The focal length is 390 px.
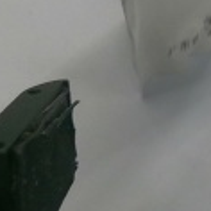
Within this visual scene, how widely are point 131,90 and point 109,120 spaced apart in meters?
0.019

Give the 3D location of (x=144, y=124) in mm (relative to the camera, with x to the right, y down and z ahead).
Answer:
(18, 8, 173)

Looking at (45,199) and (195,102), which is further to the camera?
(195,102)

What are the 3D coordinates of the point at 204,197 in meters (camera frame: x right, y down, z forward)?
(0.040, 0.037, 0.151)

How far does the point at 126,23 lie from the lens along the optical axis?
20.5cm

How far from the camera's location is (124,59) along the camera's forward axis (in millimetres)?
193

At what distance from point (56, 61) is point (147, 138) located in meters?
0.062

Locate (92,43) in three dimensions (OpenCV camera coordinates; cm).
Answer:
(-0.6, -3.1, 20.1)

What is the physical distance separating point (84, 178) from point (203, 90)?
67mm

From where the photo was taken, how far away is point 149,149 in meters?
0.166

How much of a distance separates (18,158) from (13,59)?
0.428ft

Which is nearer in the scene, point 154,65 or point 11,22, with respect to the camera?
point 154,65

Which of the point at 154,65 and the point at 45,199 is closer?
the point at 45,199

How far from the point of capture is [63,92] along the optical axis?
102 mm

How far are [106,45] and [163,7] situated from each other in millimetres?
57

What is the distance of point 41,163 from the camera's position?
88 millimetres

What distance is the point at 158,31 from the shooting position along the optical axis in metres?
0.157

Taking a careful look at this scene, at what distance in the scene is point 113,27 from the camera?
20.5cm

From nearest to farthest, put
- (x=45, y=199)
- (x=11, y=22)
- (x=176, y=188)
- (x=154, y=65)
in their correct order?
(x=45, y=199) → (x=176, y=188) → (x=154, y=65) → (x=11, y=22)

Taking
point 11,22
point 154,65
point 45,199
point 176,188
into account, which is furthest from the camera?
point 11,22

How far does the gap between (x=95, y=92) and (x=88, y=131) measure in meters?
0.021

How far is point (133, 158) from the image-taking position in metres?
0.164

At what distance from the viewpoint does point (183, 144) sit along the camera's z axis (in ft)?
0.541
